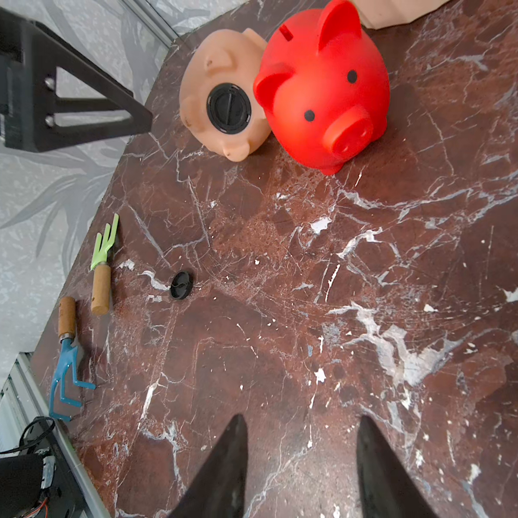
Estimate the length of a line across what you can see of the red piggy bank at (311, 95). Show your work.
Actual size ≈ 9.3 cm
Opposite edges: (267, 119), (381, 58)
Apparent size = √((381 − 267)² + (119 − 58)²) = 129 px
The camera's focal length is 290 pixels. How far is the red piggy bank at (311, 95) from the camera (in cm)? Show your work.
Depth = focal length × actual size / apparent size = 290 × 9.3 / 129 = 20.9 cm
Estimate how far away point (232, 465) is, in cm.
7.4
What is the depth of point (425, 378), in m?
0.192
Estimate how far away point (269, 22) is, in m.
0.447
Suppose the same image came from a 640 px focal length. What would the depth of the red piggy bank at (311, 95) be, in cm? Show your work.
Depth = focal length × actual size / apparent size = 640 × 9.3 / 129 = 46.1 cm
